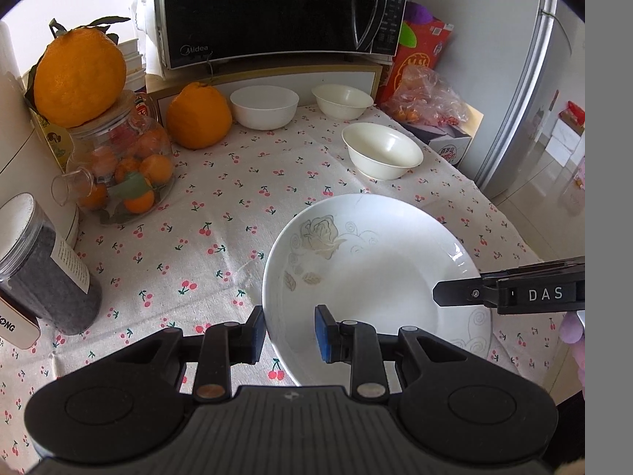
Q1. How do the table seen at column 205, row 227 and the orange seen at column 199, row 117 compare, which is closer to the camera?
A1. table

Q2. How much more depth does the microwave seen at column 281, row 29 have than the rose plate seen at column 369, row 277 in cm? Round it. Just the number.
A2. 13

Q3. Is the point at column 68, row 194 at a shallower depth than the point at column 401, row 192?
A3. Yes.

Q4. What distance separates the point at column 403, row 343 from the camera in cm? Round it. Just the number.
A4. 8

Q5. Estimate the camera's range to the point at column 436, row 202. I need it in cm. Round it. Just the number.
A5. 33

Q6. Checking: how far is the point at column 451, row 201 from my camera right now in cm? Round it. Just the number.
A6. 33

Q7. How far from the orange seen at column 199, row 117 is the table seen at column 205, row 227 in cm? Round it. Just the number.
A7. 16

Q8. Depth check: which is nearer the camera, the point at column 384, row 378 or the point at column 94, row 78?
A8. point at column 384, row 378

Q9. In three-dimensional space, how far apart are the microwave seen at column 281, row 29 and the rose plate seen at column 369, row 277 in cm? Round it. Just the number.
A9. 38

